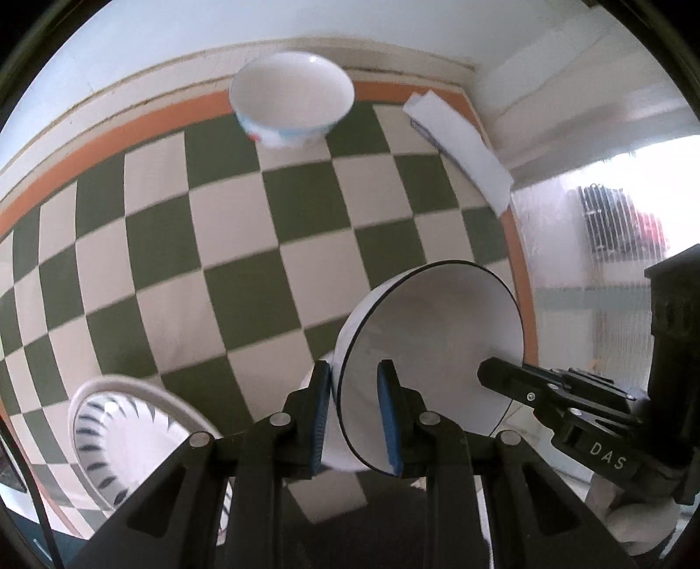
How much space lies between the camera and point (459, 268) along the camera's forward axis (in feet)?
0.46

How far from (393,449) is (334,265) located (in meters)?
0.21

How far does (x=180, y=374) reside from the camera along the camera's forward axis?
8.29 inches

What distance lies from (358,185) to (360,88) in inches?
5.95

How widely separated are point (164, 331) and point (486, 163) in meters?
0.45

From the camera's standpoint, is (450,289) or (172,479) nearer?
(172,479)

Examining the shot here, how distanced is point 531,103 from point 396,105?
226 millimetres

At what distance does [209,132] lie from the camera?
0.22 metres

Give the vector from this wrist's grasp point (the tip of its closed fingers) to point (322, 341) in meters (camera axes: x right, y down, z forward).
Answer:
(-0.029, 0.008, 0.125)

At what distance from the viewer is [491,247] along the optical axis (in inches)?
13.00

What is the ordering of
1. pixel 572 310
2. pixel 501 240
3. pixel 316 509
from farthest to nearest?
pixel 572 310 → pixel 501 240 → pixel 316 509

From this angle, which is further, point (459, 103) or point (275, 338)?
point (459, 103)

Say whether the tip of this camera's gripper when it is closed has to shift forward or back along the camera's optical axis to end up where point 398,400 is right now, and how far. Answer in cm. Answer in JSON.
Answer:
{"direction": "back", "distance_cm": 4.5}

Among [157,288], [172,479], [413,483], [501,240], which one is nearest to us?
[172,479]

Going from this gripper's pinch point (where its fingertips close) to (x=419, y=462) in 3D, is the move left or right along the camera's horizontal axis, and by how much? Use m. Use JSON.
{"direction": "right", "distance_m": 0.019}

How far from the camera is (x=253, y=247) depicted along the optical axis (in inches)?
9.27

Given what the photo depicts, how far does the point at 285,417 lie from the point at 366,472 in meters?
0.26

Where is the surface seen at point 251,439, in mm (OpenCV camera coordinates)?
(-30, 42, 67)

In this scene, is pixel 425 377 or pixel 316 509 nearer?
pixel 425 377

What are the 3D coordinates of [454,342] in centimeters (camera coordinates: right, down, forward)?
(6.5, 2.9, 16.2)

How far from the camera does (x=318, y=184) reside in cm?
25.5

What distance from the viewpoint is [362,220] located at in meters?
0.27

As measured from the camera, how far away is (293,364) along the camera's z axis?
0.25m

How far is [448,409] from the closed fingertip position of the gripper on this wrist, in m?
0.07

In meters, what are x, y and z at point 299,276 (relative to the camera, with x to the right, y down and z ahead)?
(-0.050, -0.019, 0.250)

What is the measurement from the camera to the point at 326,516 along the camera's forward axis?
0.831ft

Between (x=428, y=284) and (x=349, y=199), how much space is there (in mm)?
151
